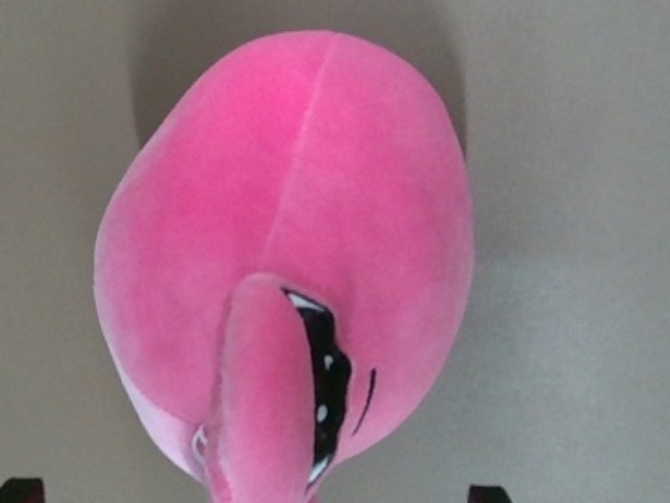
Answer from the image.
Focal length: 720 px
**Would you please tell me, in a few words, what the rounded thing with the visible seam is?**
A pink plush toy

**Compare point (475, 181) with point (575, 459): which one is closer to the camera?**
The closer one is point (475, 181).

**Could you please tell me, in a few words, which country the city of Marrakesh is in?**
Morocco

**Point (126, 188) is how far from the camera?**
It's 24.5 cm away.

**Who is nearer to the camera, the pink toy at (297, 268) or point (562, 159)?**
The pink toy at (297, 268) is nearer.

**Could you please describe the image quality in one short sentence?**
The image is slightly soft and grainy, but the main subject is clear enough to see.

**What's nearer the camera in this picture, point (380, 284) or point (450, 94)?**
The nearer one is point (380, 284).

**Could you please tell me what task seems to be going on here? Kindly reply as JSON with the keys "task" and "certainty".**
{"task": "possibly approaching a soft object to pick it up", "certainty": "low"}

